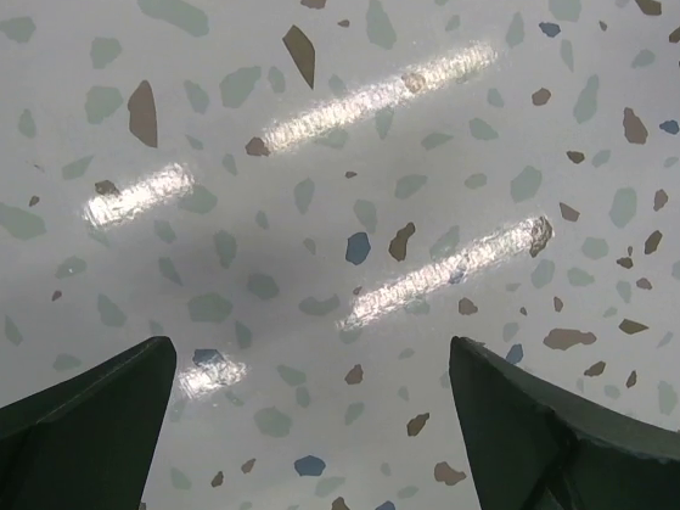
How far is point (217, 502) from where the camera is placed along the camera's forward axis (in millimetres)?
234

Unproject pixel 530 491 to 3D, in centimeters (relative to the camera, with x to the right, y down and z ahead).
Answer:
(3.6, 4.5, 8.8)

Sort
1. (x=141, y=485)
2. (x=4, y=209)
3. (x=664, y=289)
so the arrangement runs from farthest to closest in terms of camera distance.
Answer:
(x=664, y=289) → (x=4, y=209) → (x=141, y=485)

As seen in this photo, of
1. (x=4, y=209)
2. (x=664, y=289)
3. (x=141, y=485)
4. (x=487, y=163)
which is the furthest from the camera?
(x=664, y=289)

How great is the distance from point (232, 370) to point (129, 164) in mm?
105

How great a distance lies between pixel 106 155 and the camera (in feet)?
0.673

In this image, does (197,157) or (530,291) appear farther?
(530,291)

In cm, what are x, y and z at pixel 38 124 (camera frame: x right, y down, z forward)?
(-12.8, -5.5, 19.9)

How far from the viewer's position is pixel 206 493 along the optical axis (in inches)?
9.15

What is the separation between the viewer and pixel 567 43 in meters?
0.234

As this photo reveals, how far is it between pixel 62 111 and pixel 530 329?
0.809 feet

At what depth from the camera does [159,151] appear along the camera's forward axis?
8.22 inches

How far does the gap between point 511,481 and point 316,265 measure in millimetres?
145

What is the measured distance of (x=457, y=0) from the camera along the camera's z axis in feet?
0.729

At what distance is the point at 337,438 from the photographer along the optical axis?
0.790ft

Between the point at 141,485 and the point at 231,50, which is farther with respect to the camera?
the point at 231,50

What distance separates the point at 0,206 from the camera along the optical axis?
200mm

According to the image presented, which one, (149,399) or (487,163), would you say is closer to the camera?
(149,399)

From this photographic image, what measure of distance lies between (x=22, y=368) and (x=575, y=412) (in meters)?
0.226

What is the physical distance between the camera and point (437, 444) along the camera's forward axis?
0.251 meters

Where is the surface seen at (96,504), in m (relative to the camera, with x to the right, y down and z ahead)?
(-0.051, 0.052, 0.096)

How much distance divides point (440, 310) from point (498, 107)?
0.104 m

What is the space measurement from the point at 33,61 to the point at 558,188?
248 millimetres
